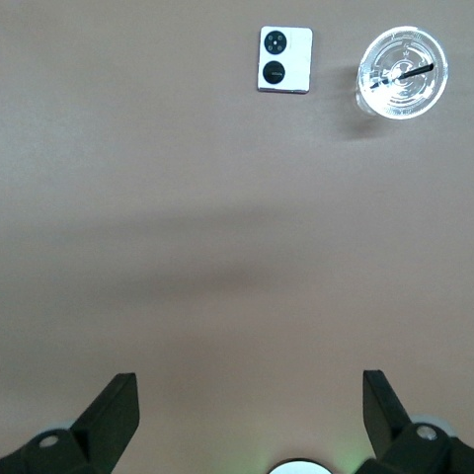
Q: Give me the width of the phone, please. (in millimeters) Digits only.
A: 74
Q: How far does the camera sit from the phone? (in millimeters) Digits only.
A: 539
